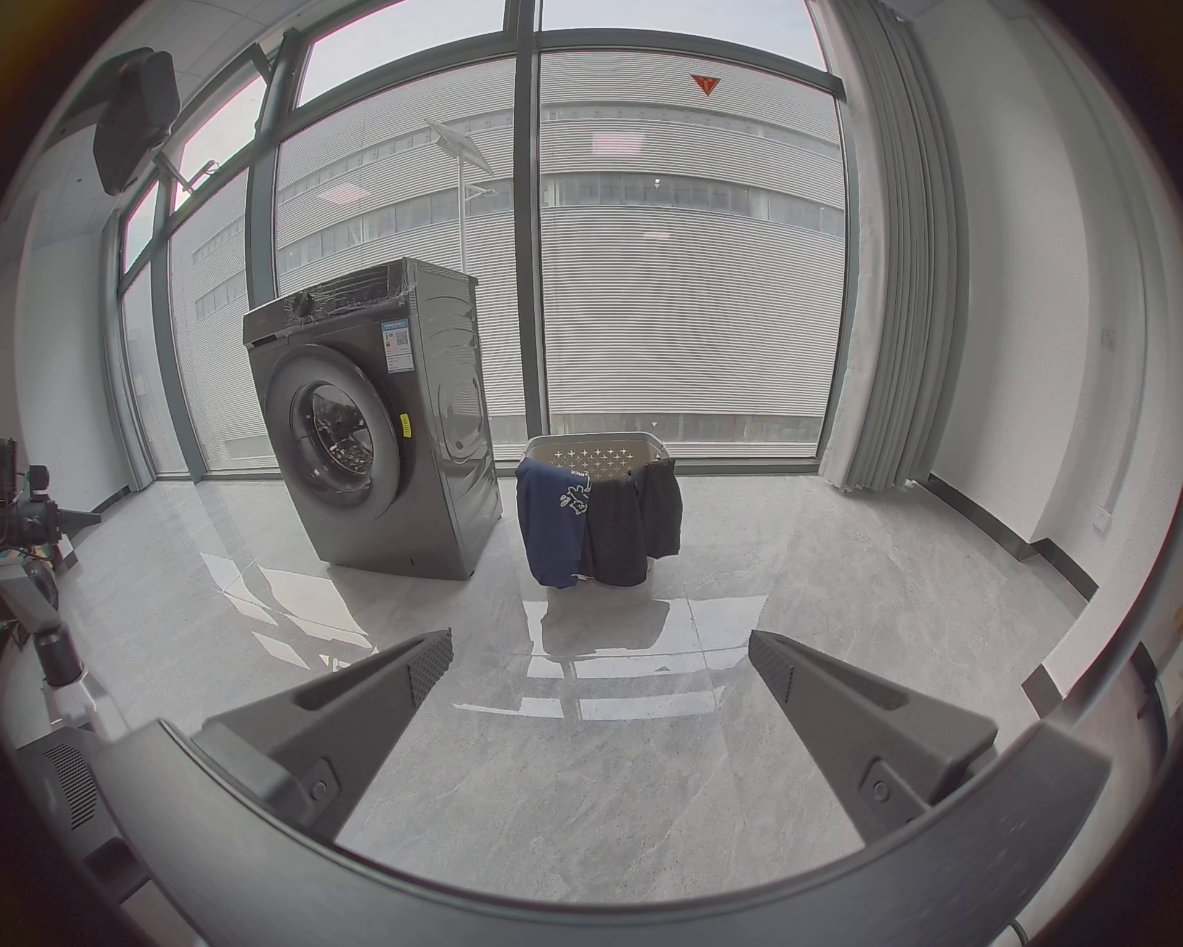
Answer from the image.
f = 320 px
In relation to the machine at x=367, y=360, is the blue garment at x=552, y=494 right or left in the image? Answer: right
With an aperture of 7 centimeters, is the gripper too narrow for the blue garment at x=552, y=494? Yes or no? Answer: yes
